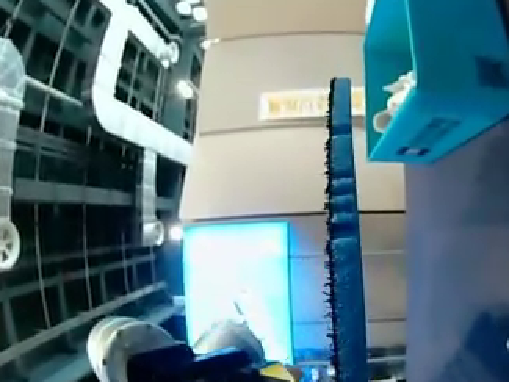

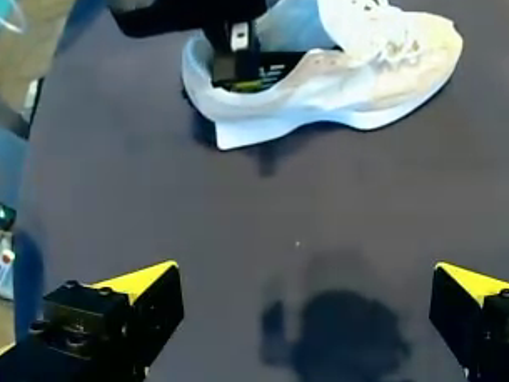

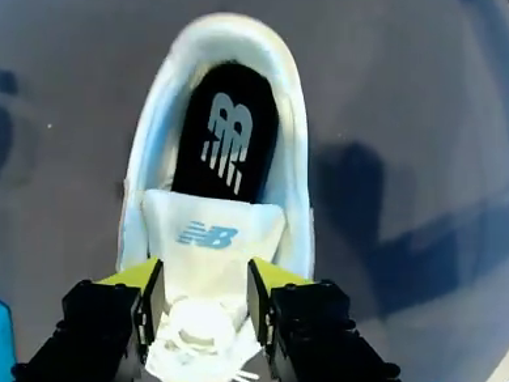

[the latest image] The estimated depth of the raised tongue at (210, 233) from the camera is 0.12m.
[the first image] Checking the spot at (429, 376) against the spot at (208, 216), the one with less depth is the spot at (429, 376).
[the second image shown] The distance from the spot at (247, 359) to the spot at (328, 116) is 0.25m.
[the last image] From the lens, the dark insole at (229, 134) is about 0.17m away.
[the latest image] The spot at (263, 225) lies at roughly 0.12m from the camera.
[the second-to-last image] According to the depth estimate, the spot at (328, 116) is 0.33m from the camera.
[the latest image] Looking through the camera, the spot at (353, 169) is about 0.23m away.
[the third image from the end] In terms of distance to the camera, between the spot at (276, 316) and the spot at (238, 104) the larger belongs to the spot at (238, 104).
